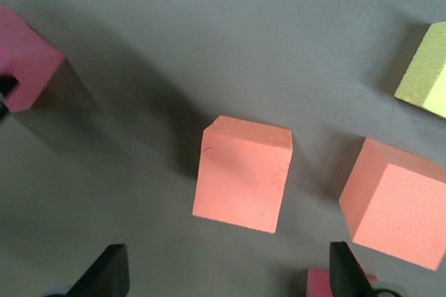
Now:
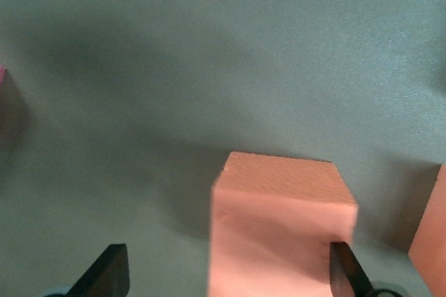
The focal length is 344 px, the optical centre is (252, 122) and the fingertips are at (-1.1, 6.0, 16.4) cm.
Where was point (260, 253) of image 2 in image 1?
[229, 177]
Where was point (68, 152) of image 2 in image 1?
[104, 114]
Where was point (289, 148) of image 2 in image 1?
[261, 117]
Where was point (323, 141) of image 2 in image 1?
[285, 114]
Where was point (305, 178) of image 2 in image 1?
[266, 134]
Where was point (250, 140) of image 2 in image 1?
[234, 109]
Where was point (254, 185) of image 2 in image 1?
[229, 132]
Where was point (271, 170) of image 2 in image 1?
[244, 127]
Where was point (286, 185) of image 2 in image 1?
[251, 135]
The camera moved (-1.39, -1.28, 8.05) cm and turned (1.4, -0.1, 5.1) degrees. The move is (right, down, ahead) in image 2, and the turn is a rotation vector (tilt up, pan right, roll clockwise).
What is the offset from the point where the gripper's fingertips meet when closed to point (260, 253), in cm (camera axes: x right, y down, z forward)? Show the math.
Same point in image 1: (229, 177)
Lens distortion: small
Corrected for the turn = (229, 177) rotated by (-1.4, 0.1, -5.1) degrees = (235, 187)
Shift in y = 187 - 253 = -66 px
Pixels from centre = 187 - 122 = 65 px
Depth = (focal length × move down - pixels from centre × move ahead) / shift = (344 × (-1.28) - 65 × 8.05) / (-66) = (-440.32 - 523.25) / (-66) = -963.57 / (-66) = 14.6 cm
Right of the camera = (x - centre x) × depth / focal length = (260 - 252) × 14.6 / 344 = 0.3 cm
Down from the camera = (y - centre y) × depth / focal length = (253 - 122) × 14.6 / 344 = 5.6 cm
Offset = (right, down, depth) - fingertips = (0.3, 5.6, 14.6) - (-1.1, 6.0, 16.4) = (1.4, -0.4, -1.8) cm
Would closing now pinch that exact spot? yes
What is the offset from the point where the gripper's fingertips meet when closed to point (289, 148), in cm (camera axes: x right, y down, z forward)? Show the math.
Same point in image 1: (261, 117)
Lens distortion: small
Corrected for the turn = (261, 117) rotated by (-1.4, 0.1, -5.1) degrees = (261, 125)
Shift in x = 261 - 289 = -28 px
Pixels from centre = 261 - 252 = 9 px
Depth = (focal length × move right - pixels from centre × move ahead) / shift = (344 × (-1.39) - 9 × 8.05) / (-28) = (-478.16 - 72.45) / (-28) = -550.61 / (-28) = 19.7 cm
Right of the camera = (x - centre x) × depth / focal length = (289 - 252) × 19.7 / 344 = 2.1 cm
Down from the camera = (y - centre y) × depth / focal length = (148 - 122) × 19.7 / 344 = 1.5 cm
Offset = (right, down, depth) - fingertips = (2.1, 1.5, 19.7) - (-1.1, 6.0, 16.4) = (3.2, -4.5, 3.3) cm
Would closing now pinch that exact spot? no
